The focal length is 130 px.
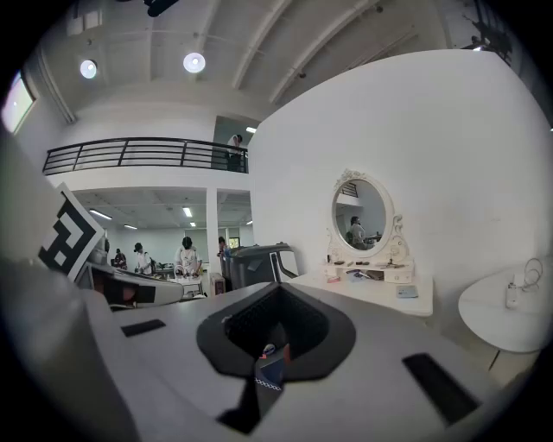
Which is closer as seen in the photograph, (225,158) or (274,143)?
(274,143)

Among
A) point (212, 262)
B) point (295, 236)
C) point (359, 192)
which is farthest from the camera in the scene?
point (212, 262)

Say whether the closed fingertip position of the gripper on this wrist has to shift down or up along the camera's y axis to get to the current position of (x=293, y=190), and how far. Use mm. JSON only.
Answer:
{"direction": "up", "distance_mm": 439}

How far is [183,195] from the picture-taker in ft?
8.90

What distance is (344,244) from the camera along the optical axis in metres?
1.03

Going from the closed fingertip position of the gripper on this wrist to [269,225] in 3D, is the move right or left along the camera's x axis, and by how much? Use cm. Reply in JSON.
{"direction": "left", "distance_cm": 17.4}

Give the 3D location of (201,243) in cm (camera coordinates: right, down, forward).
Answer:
(-306.6, 87.0, 461.1)

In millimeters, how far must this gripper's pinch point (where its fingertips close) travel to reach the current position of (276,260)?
1159

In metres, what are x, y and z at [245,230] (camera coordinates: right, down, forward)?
(-1.473, 0.436, 5.483)

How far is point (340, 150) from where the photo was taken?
102.6 cm

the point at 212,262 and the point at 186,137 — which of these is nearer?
the point at 212,262

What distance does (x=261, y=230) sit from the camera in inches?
95.40

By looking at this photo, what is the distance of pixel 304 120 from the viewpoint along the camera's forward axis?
138.0cm

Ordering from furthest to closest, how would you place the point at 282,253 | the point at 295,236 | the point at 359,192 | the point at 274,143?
the point at 274,143
the point at 295,236
the point at 282,253
the point at 359,192

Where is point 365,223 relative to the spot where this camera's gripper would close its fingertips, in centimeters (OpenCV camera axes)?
(66.5, -3.5, 79.5)

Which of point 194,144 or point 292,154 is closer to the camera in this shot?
point 292,154

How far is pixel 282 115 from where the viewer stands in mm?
1782

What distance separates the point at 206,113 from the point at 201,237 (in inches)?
171.18

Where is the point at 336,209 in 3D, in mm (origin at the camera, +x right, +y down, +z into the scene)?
(508, -104, 1111)

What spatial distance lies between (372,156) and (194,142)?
140.91 inches

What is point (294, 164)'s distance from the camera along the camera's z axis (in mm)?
1577

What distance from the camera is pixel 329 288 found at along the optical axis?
0.77 m

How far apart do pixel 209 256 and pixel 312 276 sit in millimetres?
2010

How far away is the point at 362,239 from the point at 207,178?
9.485ft

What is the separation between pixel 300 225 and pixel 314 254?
367mm

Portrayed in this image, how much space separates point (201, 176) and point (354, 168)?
275.7 cm

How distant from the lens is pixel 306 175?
1407mm
